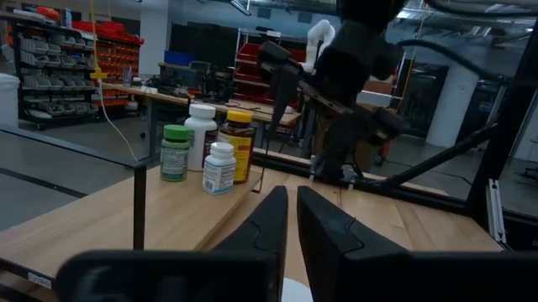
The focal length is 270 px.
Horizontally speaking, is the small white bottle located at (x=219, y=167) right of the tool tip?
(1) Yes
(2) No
(2)

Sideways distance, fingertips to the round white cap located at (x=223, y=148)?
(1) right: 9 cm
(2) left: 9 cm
(2)

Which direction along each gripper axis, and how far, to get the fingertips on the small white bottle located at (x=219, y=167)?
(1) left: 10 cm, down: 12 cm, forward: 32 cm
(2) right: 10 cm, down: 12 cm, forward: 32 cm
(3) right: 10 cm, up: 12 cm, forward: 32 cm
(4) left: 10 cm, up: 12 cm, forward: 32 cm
(1)

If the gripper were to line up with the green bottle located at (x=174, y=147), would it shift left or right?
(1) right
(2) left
(2)

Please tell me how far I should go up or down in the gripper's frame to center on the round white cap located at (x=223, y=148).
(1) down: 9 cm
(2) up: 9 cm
(1)

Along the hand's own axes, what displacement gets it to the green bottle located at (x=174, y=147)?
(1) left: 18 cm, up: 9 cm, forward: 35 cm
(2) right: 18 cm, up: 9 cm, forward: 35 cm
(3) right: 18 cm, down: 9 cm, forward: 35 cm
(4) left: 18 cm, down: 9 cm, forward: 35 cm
(4)

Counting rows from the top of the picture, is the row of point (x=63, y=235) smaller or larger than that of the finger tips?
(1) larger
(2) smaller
(1)

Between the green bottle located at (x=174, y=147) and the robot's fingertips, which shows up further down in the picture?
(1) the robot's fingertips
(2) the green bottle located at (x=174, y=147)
(1)

